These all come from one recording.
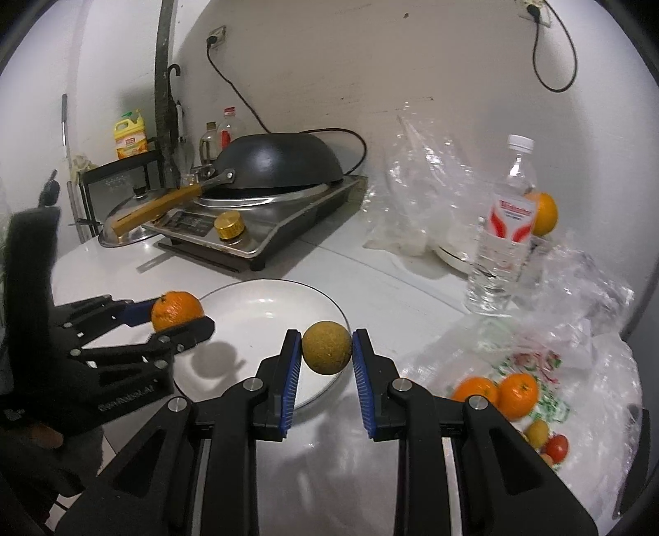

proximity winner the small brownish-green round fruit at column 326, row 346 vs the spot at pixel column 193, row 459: spot at pixel column 193, row 459
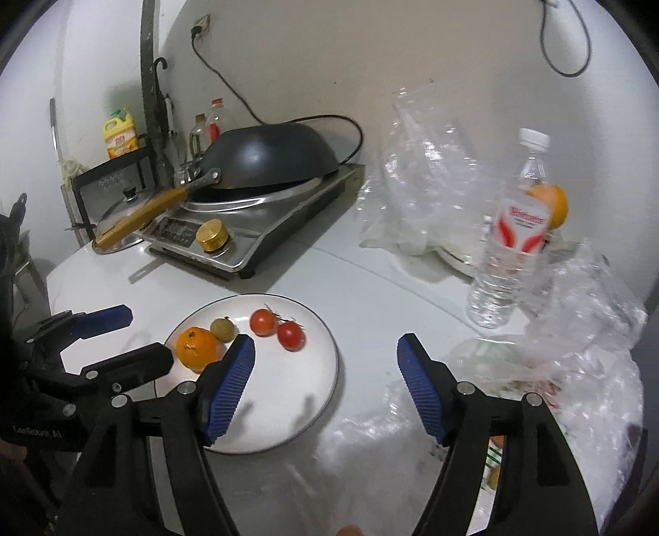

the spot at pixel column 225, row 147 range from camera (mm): 399
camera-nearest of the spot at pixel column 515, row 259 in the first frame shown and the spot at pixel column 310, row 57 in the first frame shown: spot at pixel column 515, row 259 in the first frame shown
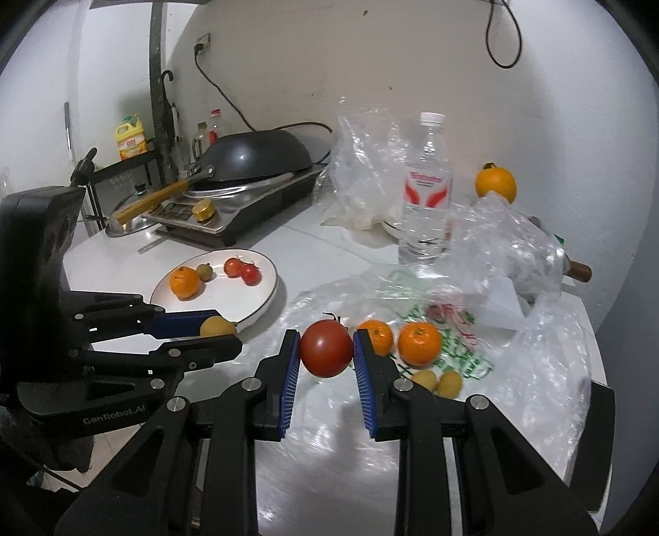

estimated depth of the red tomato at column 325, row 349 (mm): 112
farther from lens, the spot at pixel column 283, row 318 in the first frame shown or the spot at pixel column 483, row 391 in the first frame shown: spot at pixel column 283, row 318 in the first frame shown
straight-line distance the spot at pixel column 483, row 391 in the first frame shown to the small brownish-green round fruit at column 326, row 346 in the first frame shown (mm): 150
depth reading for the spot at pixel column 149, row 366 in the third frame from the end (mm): 100
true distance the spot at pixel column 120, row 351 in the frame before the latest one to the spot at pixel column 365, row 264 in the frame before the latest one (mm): 373
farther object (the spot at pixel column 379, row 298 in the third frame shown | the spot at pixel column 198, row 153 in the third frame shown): spot at pixel column 198, row 153 in the third frame shown
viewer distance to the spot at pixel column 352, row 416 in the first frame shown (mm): 182
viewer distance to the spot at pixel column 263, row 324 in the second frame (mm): 249
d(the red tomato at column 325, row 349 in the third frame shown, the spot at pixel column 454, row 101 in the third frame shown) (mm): 622
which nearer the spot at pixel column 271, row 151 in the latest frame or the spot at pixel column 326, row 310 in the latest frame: spot at pixel column 326, row 310 in the latest frame
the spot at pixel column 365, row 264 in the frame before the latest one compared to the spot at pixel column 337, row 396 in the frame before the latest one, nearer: spot at pixel column 337, row 396 in the frame before the latest one
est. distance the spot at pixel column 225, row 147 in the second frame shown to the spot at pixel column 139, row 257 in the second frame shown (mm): 286
